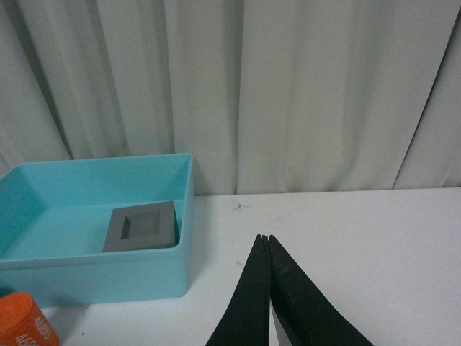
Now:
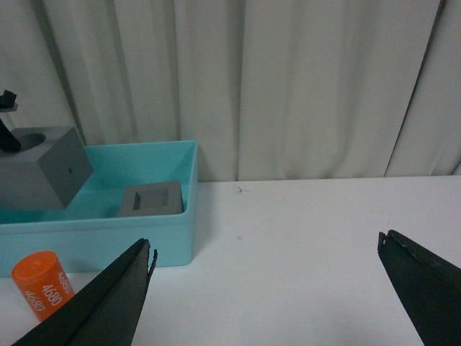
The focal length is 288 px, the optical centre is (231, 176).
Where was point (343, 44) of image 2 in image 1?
[352, 49]
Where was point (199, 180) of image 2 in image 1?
[195, 194]
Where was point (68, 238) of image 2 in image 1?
[47, 275]
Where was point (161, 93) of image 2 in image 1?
[152, 103]
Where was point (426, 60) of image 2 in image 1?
[444, 67]
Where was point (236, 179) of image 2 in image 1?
[235, 192]
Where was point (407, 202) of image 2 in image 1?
[418, 219]
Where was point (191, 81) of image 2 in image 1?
[184, 90]
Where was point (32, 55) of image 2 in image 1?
[6, 63]
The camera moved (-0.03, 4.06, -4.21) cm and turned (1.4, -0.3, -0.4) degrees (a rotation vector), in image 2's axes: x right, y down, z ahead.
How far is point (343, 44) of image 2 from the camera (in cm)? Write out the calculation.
Same point in image 1: (352, 49)
Lens distortion: small
With the camera's turn undone = (352, 49) rotated by (-1.4, 0.3, 0.4) degrees = (353, 58)
Parallax in y = 58 - 44 = 14 px
Pixels from centre = 58 - 176 = -118 px
Depth = (focal length * move down - pixels from centre * move ahead) / parallax = (288 * 4.06 - (-118) * (-4.21)) / 14 = (1169.28 - 496.78) / 14 = 672.5 / 14 = 48.0 cm
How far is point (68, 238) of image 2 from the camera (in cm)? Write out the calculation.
Same point in image 1: (47, 275)
Lens distortion: small
With the camera's turn undone = (47, 275) rotated by (-1.4, 0.3, 0.4) degrees = (47, 281)
Parallax in y = 281 - 238 = 43 px
Pixels from centre = 281 - 176 = 105 px
Depth = (focal length * move down - pixels from centre * move ahead) / parallax = (288 * 4.06 - 105 * (-4.21)) / 43 = (1169.28 - (-442.05)) / 43 = 1611.33 / 43 = 37.5 cm
